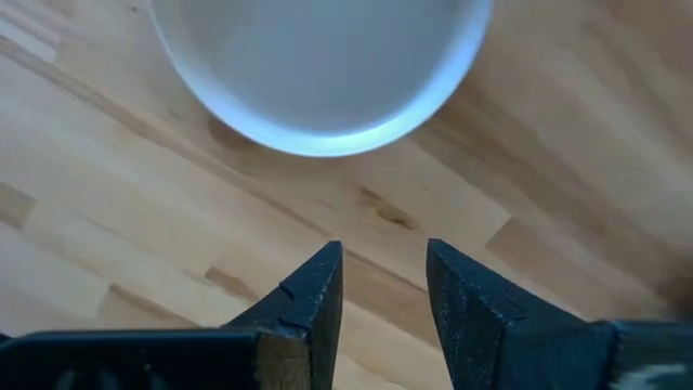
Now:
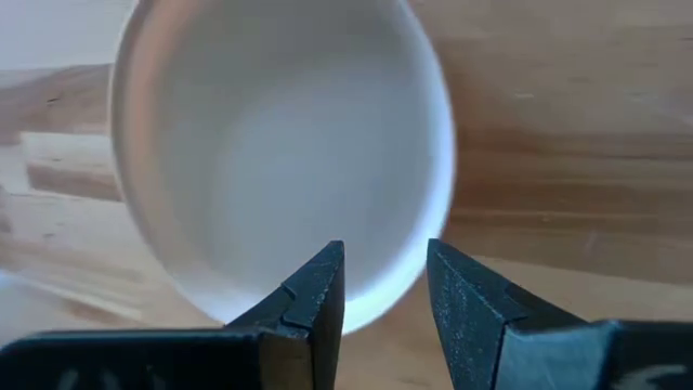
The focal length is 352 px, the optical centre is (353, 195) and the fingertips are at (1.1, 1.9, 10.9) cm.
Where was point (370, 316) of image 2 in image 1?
[331, 153]
